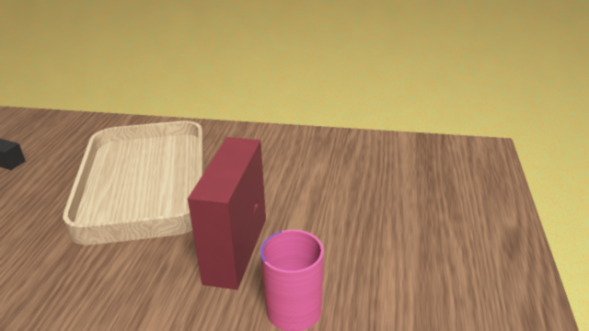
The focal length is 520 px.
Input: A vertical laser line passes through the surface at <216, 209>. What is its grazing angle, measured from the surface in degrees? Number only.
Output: 0
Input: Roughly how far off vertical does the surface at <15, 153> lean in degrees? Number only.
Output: 0
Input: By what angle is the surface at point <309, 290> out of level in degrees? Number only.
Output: 89
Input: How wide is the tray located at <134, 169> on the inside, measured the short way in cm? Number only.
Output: 13.0
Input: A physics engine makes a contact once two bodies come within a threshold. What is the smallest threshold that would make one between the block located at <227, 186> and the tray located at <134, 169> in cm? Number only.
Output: 3.0
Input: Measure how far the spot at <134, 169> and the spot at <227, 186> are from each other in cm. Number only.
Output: 23.7
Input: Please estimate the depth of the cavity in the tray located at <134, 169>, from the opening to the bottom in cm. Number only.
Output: 1.8
